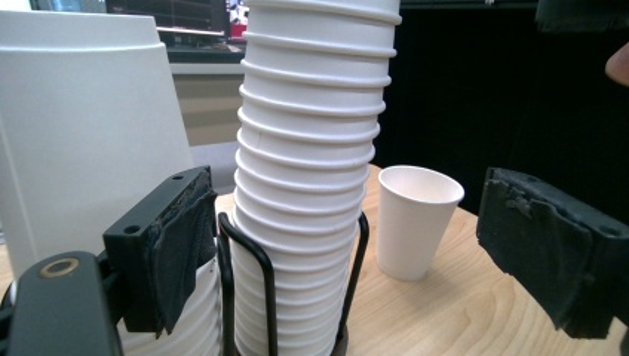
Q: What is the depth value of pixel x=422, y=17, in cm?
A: 128.3
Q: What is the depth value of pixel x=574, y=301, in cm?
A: 6.8
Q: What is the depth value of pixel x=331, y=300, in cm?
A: 22.8
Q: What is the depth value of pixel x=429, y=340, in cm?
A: 29.3
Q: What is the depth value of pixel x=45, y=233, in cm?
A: 11.4
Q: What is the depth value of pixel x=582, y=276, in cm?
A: 6.6
